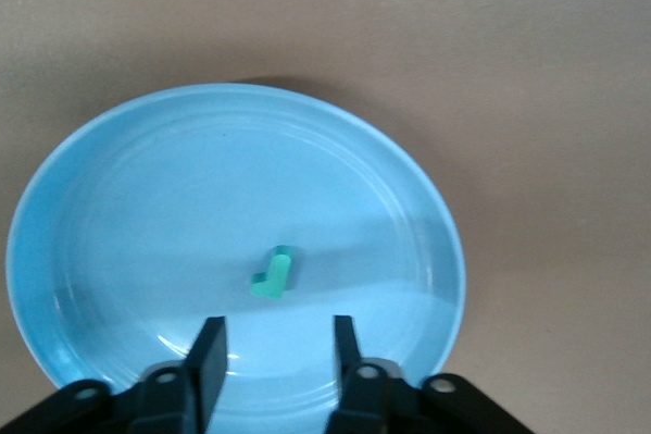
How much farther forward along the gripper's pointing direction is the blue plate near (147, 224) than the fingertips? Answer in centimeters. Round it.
roughly 3cm
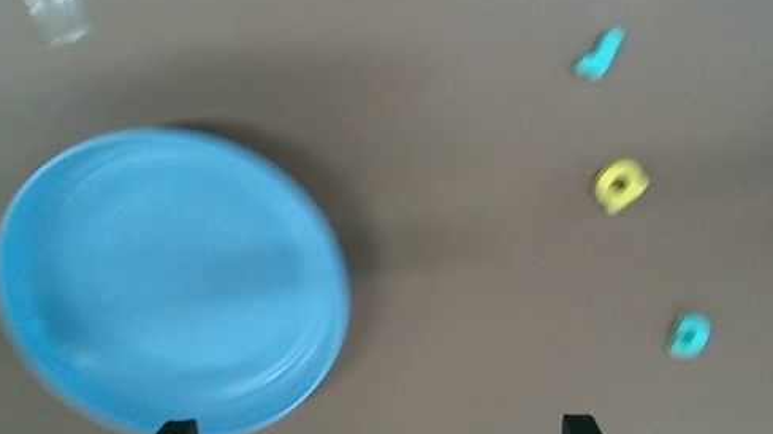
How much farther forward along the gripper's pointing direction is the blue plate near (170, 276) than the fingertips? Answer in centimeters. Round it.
roughly 21cm
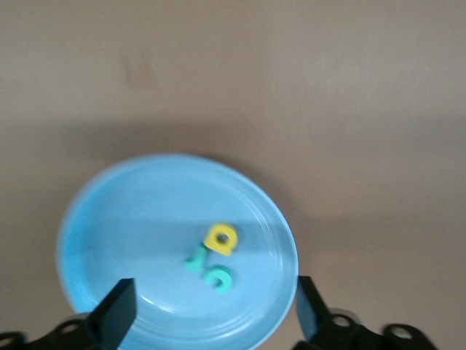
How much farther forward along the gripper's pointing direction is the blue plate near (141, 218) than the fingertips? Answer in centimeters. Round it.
roughly 8cm
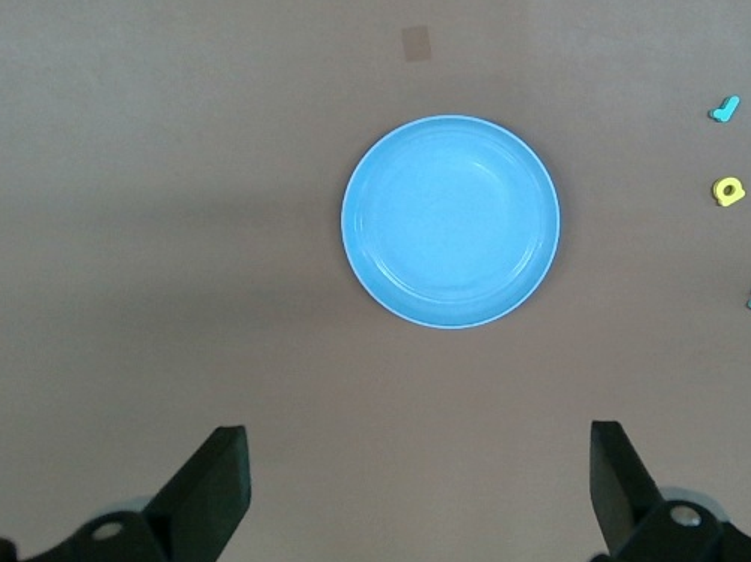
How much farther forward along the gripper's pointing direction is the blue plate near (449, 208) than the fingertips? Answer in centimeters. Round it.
roughly 38cm
